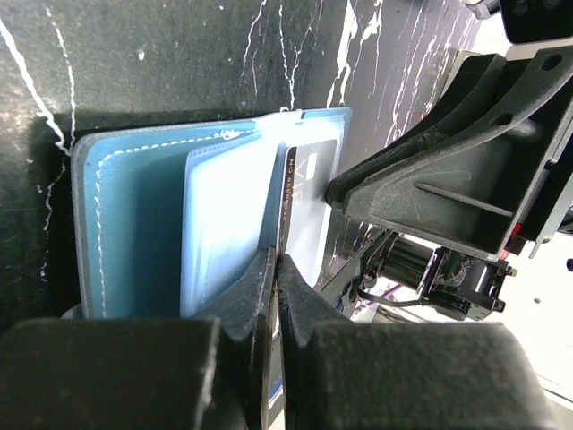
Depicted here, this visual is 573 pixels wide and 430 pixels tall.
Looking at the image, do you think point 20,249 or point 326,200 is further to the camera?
point 326,200

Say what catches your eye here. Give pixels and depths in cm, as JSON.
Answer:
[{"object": "holder", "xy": [134, 224], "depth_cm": 8.6}, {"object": "black card", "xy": [309, 179], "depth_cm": 15.5}]

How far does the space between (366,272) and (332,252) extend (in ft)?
0.553

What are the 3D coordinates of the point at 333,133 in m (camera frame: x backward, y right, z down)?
(-0.166, 0.025, -0.040)

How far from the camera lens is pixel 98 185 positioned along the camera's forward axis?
7.4 centimetres

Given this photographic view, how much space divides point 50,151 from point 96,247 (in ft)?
0.074

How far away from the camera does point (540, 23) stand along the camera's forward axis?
0.189 meters

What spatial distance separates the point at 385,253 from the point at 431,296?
0.251 ft

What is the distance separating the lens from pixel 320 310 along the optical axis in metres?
0.087

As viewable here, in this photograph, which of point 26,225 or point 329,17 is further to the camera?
point 329,17

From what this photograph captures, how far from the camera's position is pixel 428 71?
0.340 m

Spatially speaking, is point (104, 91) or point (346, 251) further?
point (346, 251)

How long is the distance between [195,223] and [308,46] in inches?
3.40

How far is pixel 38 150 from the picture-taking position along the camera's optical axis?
0.066m

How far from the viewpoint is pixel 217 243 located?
10.6 centimetres

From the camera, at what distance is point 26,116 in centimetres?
6.2

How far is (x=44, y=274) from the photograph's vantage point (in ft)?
0.249

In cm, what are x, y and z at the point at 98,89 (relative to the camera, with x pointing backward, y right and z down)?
(-7.1, -3.7, -2.6)
